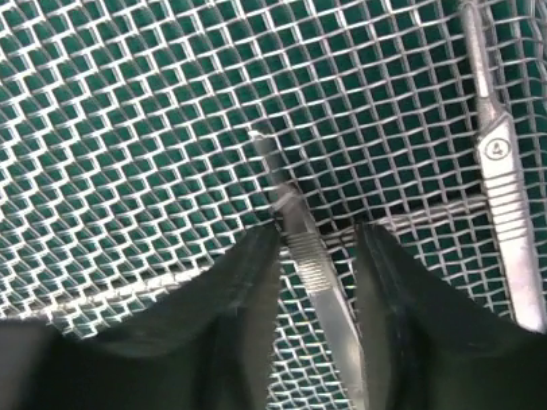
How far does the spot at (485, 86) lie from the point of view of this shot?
Approximately 11.9 cm.
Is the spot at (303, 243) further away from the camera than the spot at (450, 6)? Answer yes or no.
Yes.
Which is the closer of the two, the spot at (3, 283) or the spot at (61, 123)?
The spot at (61, 123).
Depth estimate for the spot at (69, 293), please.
Approximately 17.2 cm.
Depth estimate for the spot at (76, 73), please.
Approximately 12.9 cm.
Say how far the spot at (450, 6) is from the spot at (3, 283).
Approximately 15.2 cm.
